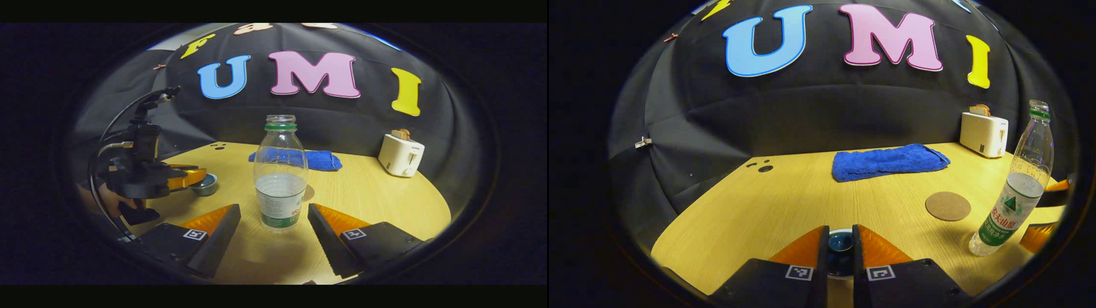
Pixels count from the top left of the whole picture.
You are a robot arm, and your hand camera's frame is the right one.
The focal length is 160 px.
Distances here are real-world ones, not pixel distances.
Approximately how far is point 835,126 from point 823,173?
191mm

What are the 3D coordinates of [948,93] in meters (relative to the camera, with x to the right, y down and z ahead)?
(0.441, -0.253, 0.384)

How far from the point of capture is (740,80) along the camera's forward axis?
1.425 feet

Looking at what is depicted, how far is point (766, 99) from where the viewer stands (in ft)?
1.56

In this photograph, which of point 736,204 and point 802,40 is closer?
point 736,204

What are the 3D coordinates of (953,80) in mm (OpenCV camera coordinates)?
(460, -308, 351)

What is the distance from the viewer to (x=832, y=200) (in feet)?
0.99

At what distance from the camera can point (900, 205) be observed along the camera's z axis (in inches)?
9.54

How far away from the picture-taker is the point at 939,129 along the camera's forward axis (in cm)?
46.5

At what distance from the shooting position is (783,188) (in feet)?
1.24

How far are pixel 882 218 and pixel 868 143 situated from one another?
36.3cm

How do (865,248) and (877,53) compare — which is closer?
(865,248)

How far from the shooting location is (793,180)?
40.4 cm

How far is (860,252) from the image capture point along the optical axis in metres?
0.09

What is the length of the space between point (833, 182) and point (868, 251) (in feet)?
0.94

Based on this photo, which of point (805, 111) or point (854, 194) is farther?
point (805, 111)

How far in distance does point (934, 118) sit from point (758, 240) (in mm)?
642
